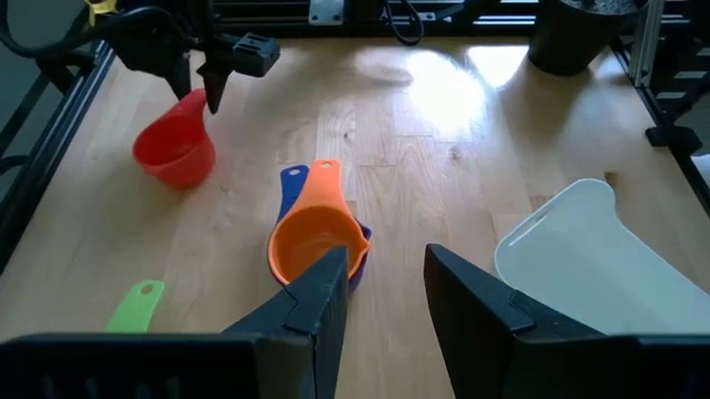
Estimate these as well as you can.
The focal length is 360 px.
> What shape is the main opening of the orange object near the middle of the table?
Its opening is round, with a small pouring lip at the edge.
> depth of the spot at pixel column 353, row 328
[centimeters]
31.7 centimetres
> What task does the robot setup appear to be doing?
Stacking measuring cups
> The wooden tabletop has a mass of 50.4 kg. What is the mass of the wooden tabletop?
The wooden tabletop has a mass of 50.4 kg.
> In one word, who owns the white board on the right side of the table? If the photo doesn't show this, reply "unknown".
Unknown
